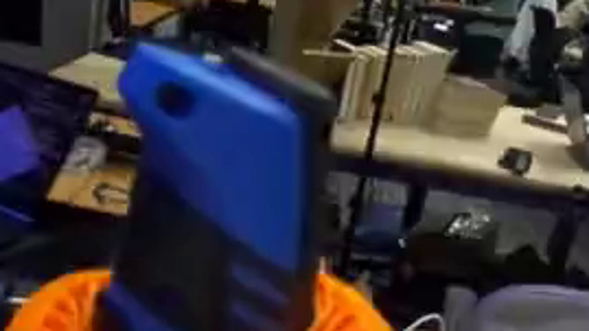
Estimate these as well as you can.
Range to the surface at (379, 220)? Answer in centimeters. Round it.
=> 244 cm
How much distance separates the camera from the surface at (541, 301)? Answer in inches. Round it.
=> 29 in
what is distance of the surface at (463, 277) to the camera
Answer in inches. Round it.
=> 83 in
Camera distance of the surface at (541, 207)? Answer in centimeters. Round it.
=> 162 cm
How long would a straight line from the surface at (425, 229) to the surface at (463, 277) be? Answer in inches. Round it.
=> 6 in
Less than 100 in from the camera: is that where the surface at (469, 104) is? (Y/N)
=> Y
